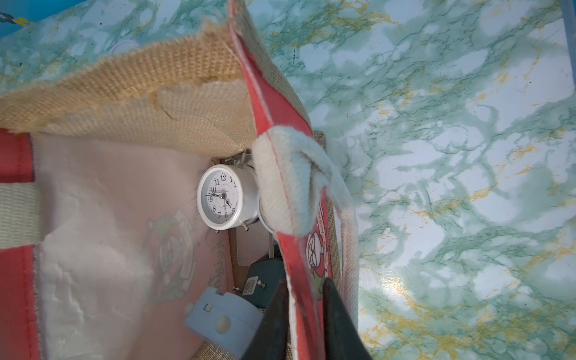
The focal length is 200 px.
The white clock at (226, 198) right of the gripper? Yes or no?
Answer:
no
How far must the jaws travel forward to reach the level of the white clock at (226, 198)?
Answer:
0.171 metres
